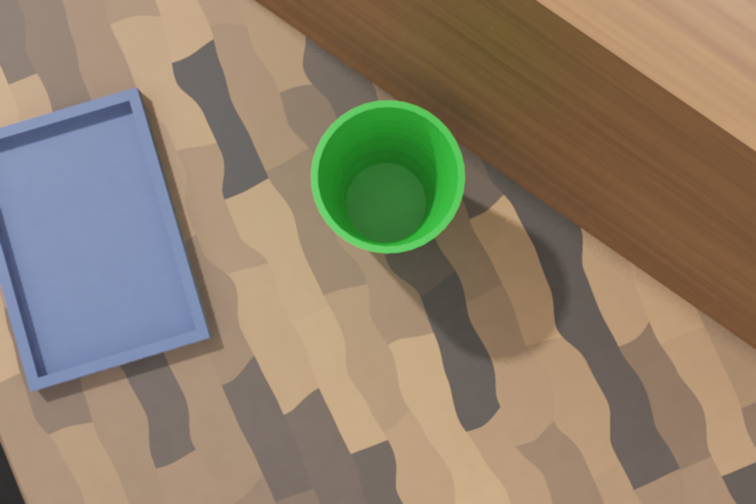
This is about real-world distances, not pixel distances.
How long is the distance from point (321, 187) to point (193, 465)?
0.179 metres

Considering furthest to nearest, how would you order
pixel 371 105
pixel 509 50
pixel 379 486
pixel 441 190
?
pixel 379 486 > pixel 441 190 > pixel 371 105 > pixel 509 50

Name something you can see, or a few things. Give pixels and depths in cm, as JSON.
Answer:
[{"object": "tray", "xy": [92, 242], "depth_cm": 62.7}]

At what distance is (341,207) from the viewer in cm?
60.4

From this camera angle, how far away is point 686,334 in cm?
62.7

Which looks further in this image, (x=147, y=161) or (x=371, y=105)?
(x=147, y=161)

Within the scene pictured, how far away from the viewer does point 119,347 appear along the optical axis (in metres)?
0.623

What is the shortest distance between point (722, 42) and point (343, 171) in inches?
10.51

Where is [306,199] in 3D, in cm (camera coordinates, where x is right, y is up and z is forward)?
(-3.8, 2.8, 63.2)

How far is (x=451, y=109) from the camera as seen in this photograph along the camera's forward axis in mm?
572

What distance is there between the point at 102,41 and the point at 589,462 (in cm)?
34.7

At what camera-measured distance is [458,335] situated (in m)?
0.627

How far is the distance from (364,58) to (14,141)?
196mm

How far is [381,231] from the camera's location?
627 millimetres

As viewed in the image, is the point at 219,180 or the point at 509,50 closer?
the point at 509,50

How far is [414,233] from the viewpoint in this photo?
0.606 metres

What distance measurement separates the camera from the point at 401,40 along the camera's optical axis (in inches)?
20.23

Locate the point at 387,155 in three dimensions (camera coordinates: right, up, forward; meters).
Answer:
(0.005, 0.051, 0.615)
